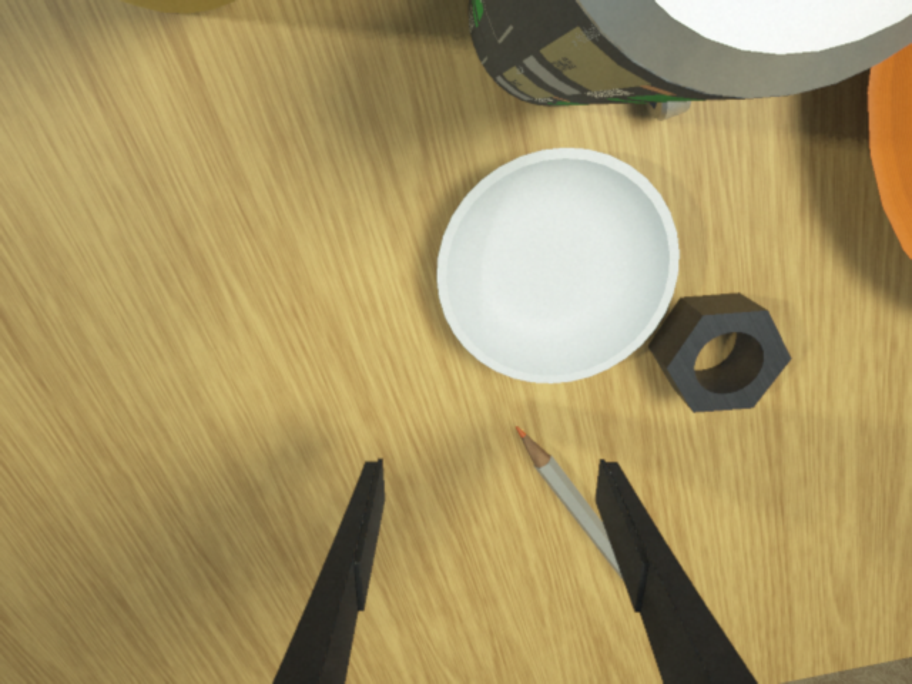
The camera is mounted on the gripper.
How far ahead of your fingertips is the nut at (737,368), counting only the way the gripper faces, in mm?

around 53mm

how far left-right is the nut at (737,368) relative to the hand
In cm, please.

right by 9.6cm

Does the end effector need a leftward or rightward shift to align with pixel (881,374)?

right

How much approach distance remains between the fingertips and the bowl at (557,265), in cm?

around 5.7cm

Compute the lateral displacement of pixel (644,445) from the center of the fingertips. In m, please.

right by 0.069m

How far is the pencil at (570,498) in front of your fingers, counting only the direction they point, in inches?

around 2.1in

